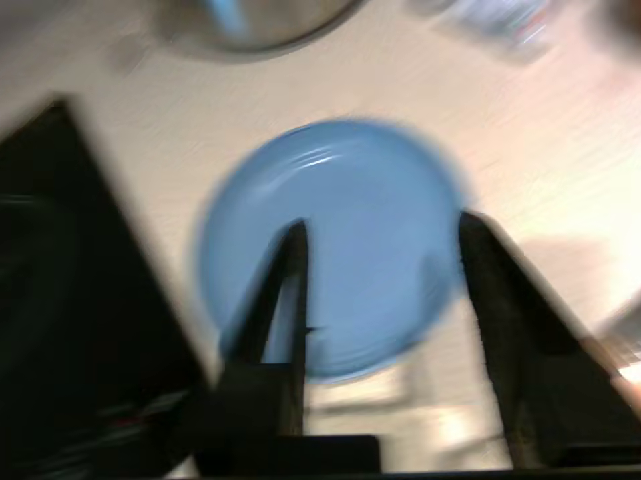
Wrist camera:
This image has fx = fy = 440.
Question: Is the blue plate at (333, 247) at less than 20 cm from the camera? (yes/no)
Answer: no

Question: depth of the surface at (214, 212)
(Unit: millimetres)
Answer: about 364 mm

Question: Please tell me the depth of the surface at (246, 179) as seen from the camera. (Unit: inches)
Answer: about 15 in

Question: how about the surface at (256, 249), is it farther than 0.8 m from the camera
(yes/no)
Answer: no

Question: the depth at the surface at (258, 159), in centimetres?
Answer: about 38 cm

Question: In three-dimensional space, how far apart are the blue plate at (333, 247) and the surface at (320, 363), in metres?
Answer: about 0.09 m

